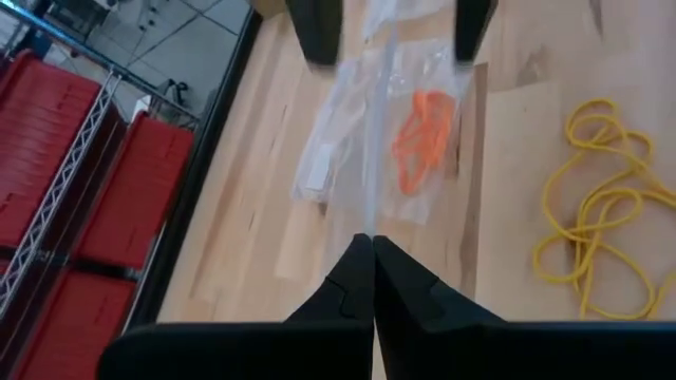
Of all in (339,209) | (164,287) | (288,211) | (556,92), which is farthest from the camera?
(164,287)

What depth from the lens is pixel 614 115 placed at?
0.194 metres

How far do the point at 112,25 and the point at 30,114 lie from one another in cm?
380.3

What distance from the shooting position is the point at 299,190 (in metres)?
0.332

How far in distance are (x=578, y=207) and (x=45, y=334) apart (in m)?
1.380

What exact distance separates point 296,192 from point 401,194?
0.384 ft

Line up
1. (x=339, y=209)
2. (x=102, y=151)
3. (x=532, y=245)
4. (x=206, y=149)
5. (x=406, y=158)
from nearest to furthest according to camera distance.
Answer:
(x=532, y=245), (x=406, y=158), (x=339, y=209), (x=206, y=149), (x=102, y=151)

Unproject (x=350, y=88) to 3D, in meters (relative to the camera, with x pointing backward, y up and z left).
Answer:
(-0.348, 0.107, -0.010)

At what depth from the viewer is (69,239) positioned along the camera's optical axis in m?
1.086

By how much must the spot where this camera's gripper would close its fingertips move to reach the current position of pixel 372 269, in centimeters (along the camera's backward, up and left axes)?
(3.0, 0.1, 0.3)

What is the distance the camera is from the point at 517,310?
18.5cm

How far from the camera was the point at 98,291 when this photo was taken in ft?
3.599

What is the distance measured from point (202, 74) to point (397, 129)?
2.855 metres

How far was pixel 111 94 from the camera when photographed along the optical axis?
3.459 feet

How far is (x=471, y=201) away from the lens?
8.88 inches

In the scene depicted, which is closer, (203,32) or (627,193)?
(627,193)

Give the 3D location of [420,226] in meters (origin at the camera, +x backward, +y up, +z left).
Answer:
(-0.240, -0.023, -0.056)

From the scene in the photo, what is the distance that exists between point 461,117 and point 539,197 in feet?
0.278

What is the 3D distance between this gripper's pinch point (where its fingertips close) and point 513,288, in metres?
0.124

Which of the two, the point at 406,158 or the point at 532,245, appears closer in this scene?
the point at 532,245

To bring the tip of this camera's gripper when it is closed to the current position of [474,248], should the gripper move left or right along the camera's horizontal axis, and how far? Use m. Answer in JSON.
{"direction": "right", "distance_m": 0.073}

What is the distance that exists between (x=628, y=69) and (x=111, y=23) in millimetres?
5009

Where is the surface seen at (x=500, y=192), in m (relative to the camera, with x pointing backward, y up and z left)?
(-0.216, 0.000, -0.101)

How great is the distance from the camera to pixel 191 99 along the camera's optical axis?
8.669 feet

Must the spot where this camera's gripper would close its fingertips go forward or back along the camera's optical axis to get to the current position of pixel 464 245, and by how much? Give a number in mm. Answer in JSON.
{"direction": "forward", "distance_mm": 107}

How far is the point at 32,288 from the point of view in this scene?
988 millimetres

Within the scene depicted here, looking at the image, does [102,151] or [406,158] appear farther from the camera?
[102,151]
